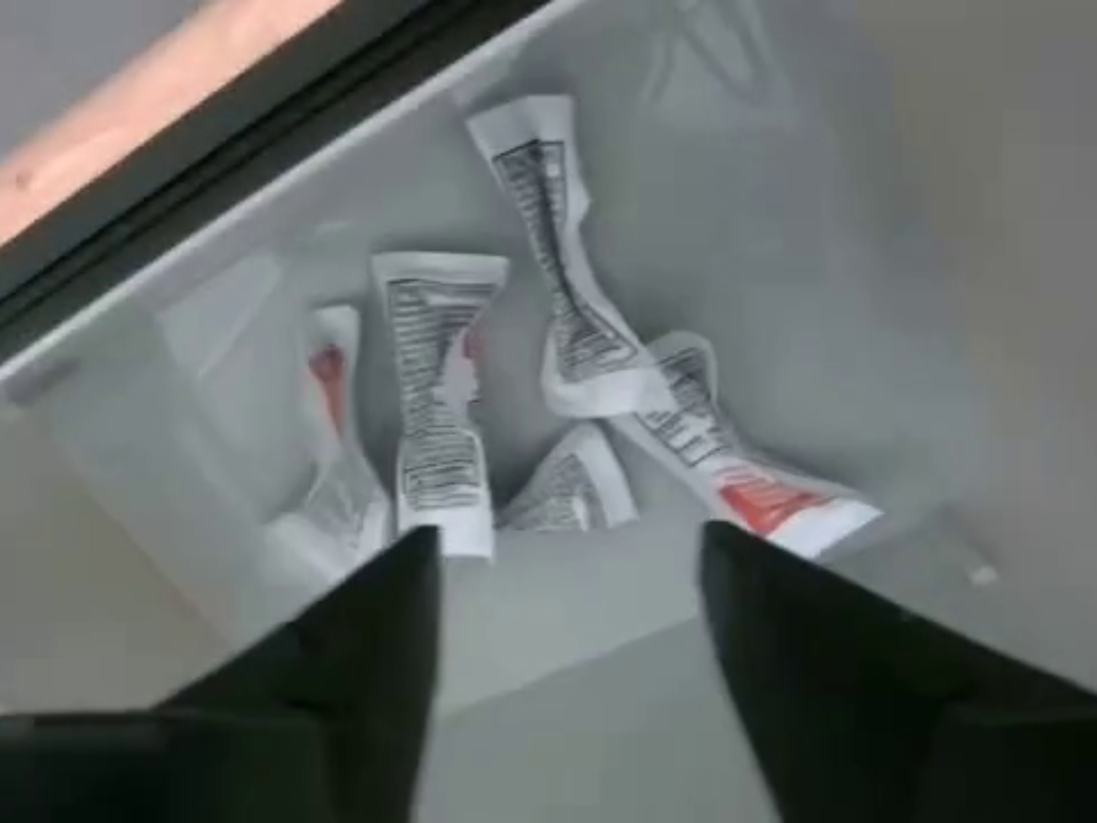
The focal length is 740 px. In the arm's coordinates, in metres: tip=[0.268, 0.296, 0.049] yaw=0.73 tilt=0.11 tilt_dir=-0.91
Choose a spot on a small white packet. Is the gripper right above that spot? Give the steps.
Small white packet: at (599, 373)
Where the gripper would land: (550, 413)
Offset right in the image ≈ 0.009 m
Offset up in the image ≈ 0.009 m
Image right, in the arm's axes = (cos(yaw), sin(yaw)) = (cos(0.73), sin(0.73)) = (0.745, 0.667)
Image up, in the arm's axes = (-sin(yaw), cos(yaw)) = (-0.667, 0.745)
Move = offset right · image right + offset up · image up = 0.009 · (0.745, 0.667) + 0.009 · (-0.667, 0.745) = (0.001, 0.013) m
New position = tip + move = (0.268, 0.296) + (0.001, 0.013) = (0.269, 0.309) m
Distance to move = √(0.001² + 0.013²) = 0.013 m
Lined up (within 0.02 m)? 0.013 < 0.02, so yes
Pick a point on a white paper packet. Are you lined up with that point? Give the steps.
White paper packet: at (574, 499)
Where the gripper would land: (550, 413)
Offset right in the image ≈ 0.005 m
Offset up in the image ≈ -0.021 m
Image right, in the arm's axes = (cos(yaw), sin(yaw)) = (cos(0.73), sin(0.73)) = (0.745, 0.667)
Image up, in the arm's axes = (-sin(yaw), cos(yaw)) = (-0.667, 0.745)
Move = offset right · image right + offset up · image up = 0.005 · (0.745, 0.667) + (-0.021) · (-0.667, 0.745) = (0.018, -0.012) m
New position = tip + move = (0.268, 0.296) + (0.018, -0.012) = (0.286, 0.284) m
Distance to move = √(0.018² + (-0.012)²) = 0.022 m
Lined up (within 0.02 m)? 0.022 ≥ 0.02, so no
